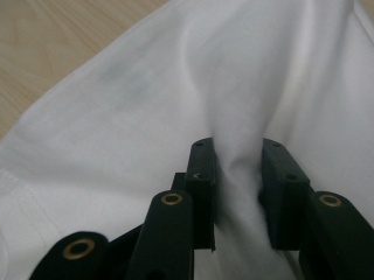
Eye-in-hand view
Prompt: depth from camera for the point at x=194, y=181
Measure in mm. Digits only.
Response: 70

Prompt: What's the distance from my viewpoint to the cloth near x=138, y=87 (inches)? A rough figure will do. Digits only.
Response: 5

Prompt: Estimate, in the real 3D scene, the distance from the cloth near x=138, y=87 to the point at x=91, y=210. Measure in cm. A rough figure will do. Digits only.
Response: 6

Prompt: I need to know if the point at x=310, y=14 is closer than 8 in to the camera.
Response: Yep

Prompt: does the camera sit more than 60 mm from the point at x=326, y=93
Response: Yep

